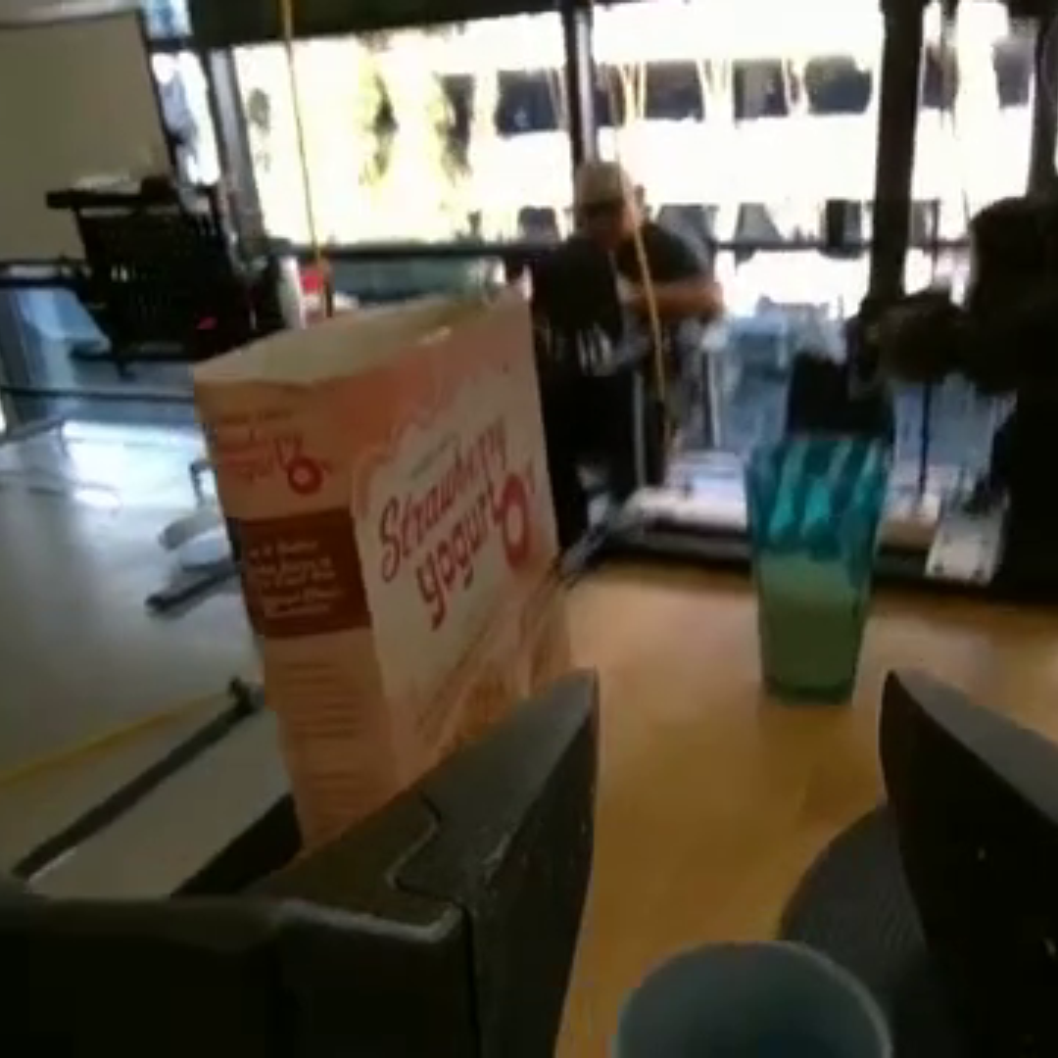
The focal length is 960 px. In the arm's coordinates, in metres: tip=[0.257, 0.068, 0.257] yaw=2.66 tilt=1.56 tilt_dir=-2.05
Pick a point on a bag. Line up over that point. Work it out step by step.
Bag: at (368, 412)
Spot straight below the gripper: below the picture
Gap right in the picture ≈ -0.098 m
Gap up in the picture ≈ 0.192 m
Picture right, in the arm's axes = (cos(yaw), sin(yaw)) = (cos(2.66), sin(2.66)) = (-0.886, 0.463)
Picture up, in the arm's axes = (-sin(yaw), cos(yaw)) = (-0.463, -0.886)
Move = gap right × picture right + gap up × picture up = -0.098 × (-0.886, 0.463) + 0.192 × (-0.463, -0.886) = (-0.002, -0.215) m
Goal = tip + move = (0.257, 0.068) + (-0.002, -0.215) = (0.255, -0.147) m
Distance to move = √((-0.002)² + (-0.215)²) = 0.215 m
Already lined up (within 0.02 m)? 0.215 ≥ 0.02, so no
